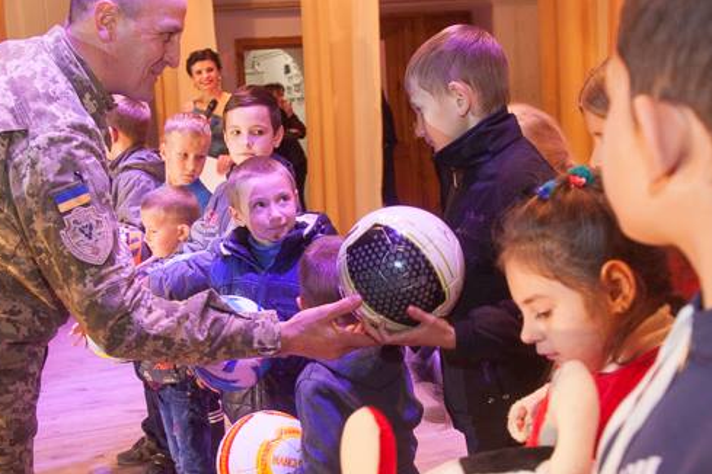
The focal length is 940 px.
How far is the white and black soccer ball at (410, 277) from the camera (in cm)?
189.2
